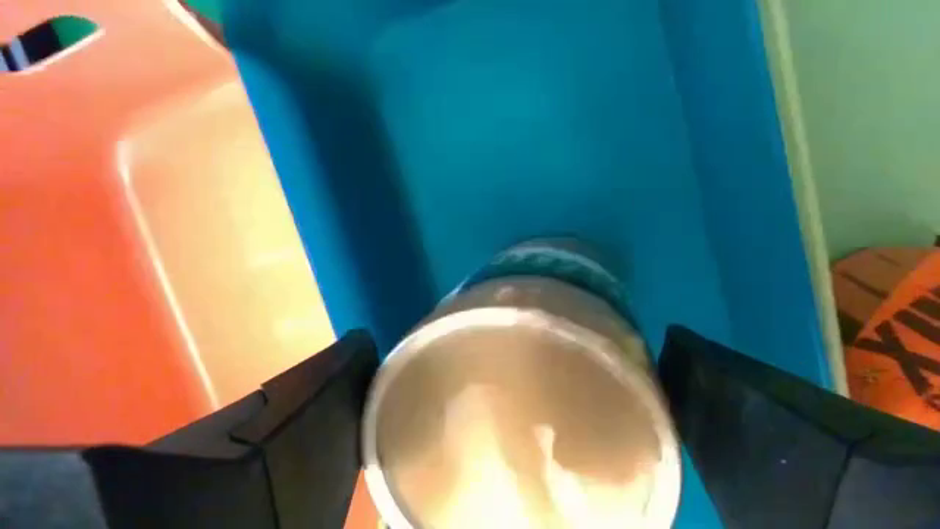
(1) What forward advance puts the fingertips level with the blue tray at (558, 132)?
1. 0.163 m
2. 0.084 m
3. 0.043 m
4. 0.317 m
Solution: 2. 0.084 m
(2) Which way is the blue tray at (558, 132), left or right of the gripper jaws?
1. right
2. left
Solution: 1. right
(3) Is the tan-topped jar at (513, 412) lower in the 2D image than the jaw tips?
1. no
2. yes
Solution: 2. yes
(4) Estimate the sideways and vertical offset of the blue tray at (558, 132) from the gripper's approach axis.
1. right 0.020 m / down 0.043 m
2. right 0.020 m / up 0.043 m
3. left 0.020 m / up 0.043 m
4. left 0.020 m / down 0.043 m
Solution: 2. right 0.020 m / up 0.043 m
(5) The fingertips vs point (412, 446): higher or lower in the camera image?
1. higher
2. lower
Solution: 1. higher
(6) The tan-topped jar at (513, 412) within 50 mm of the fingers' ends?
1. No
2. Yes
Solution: 2. Yes
